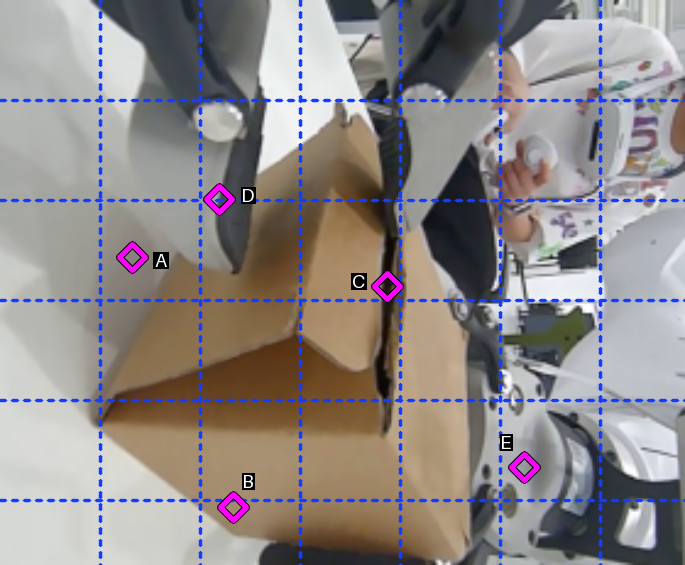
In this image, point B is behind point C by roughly 2.7 centimetres.
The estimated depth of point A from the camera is 15.0 centimetres.
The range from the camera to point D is 9.4 centimetres.
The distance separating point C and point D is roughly 4.9 centimetres.
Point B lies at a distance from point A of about 8.3 centimetres.
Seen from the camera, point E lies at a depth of 20.0 centimetres.
